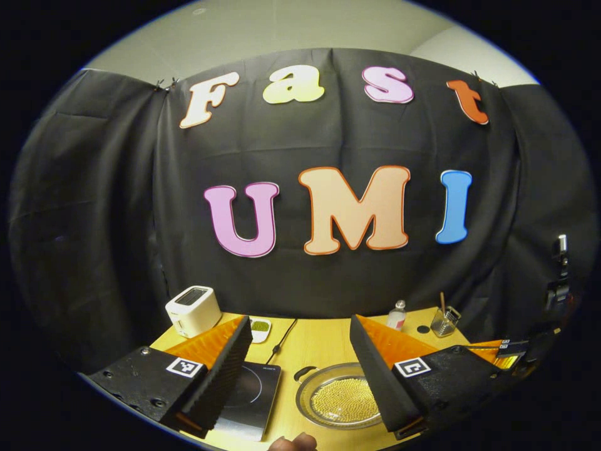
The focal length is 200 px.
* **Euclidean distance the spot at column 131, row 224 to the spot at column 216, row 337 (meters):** 0.855
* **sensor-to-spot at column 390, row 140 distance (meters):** 0.544
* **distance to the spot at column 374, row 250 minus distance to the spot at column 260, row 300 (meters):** -0.100
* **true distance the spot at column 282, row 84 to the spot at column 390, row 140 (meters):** 0.444
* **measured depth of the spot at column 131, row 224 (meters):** 0.631
